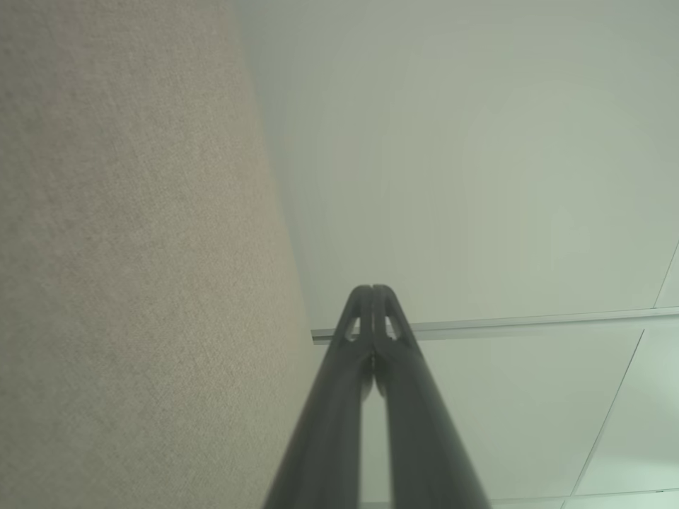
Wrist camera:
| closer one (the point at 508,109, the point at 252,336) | the point at 252,336 |
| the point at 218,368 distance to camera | 27.7 cm |
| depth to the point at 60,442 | 15.9 cm |
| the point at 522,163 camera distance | 68.3 cm |
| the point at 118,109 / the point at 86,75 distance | 2.2 cm |
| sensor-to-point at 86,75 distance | 18.2 cm |
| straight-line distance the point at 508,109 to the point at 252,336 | 61.6 cm |
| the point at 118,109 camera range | 20.2 cm |
